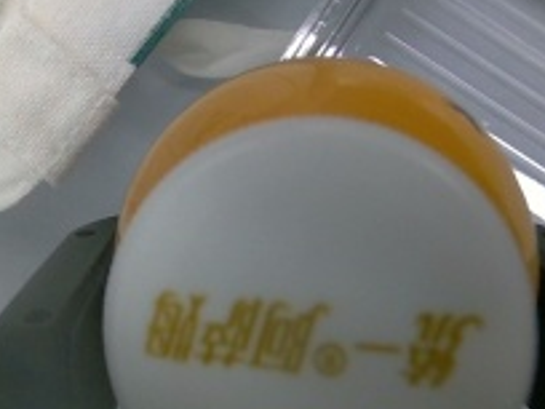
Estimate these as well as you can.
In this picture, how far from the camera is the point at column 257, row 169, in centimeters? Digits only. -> 6.8
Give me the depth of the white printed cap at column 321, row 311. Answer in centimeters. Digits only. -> 6.8
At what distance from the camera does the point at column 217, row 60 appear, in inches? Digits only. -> 8.4
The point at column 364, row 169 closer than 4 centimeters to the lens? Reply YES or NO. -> NO
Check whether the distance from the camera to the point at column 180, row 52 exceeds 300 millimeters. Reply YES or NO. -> NO
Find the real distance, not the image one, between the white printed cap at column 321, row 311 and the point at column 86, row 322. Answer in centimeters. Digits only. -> 3.1
